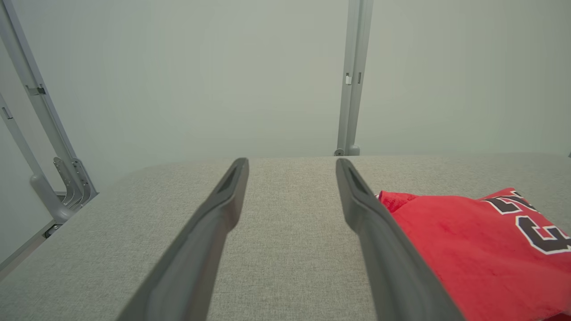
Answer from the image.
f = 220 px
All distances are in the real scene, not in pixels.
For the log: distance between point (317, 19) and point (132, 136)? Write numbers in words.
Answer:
seventy-two centimetres
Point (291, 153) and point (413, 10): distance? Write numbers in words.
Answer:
fifty-seven centimetres
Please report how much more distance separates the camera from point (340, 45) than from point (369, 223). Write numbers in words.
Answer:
fifty-seven centimetres
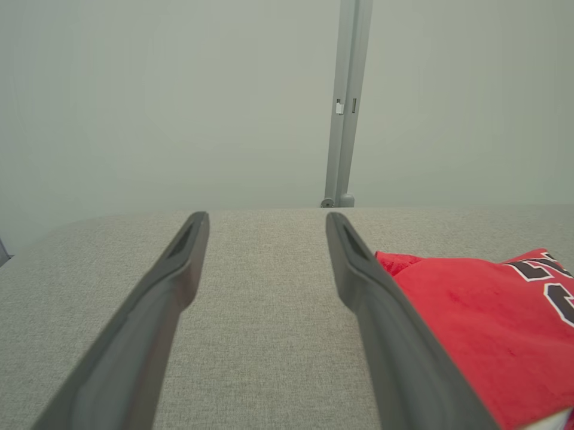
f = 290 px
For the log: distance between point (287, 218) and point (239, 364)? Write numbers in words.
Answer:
twenty-six centimetres
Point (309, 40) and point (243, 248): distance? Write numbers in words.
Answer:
fifty-one centimetres
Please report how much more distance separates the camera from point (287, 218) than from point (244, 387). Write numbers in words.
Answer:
twenty-four centimetres
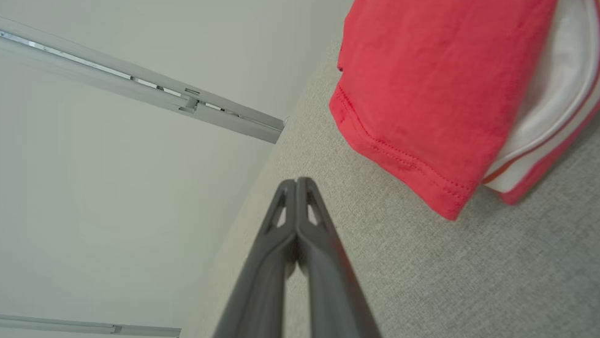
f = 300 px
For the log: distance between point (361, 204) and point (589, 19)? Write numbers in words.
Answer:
seventeen centimetres
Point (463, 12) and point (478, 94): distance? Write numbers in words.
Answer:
four centimetres
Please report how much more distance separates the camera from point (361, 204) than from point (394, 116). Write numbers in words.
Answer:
seven centimetres
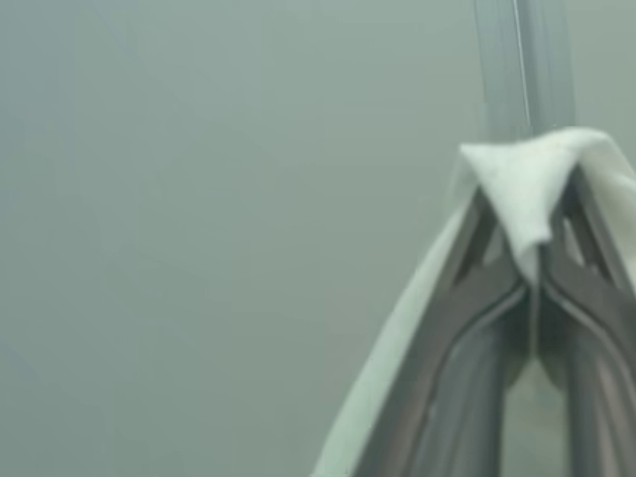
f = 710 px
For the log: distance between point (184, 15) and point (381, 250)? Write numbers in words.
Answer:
twenty-one centimetres
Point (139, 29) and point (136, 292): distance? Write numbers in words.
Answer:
seventeen centimetres
